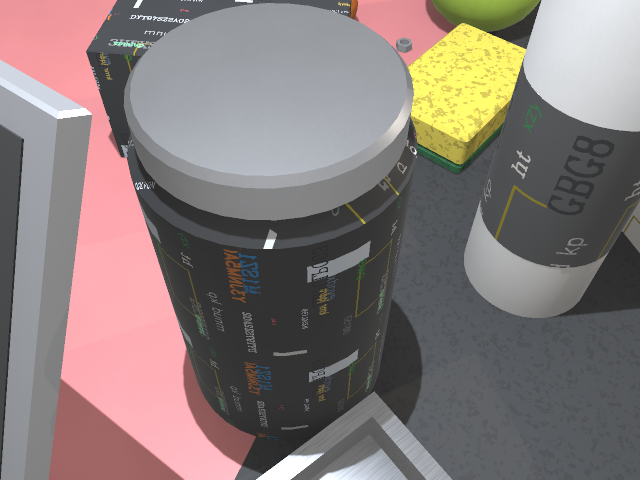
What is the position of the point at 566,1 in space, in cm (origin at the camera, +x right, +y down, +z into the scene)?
(7.6, -7.4, 19.4)

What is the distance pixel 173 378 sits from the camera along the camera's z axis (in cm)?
27.4

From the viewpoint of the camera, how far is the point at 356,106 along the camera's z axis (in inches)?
6.13

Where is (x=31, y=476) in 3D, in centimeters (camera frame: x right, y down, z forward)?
(-7.6, 6.2, 16.5)

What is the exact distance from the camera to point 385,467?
0.247 metres

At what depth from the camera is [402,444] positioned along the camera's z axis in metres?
0.235

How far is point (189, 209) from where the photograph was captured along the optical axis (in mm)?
156

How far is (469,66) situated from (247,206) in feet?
0.873

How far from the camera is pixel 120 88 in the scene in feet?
1.047

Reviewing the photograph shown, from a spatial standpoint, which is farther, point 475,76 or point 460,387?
point 475,76

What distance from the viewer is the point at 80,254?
12.43 inches

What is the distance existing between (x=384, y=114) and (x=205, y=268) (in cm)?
6.1

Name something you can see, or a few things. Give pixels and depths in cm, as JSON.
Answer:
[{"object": "jar", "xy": [275, 204], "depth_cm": 14.5}]

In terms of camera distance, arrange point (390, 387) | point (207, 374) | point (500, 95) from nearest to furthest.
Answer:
point (207, 374), point (390, 387), point (500, 95)

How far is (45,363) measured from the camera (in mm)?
148

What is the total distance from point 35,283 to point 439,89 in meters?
0.274

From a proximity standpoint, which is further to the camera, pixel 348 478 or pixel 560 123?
pixel 348 478

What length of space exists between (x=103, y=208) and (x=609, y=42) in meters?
0.254
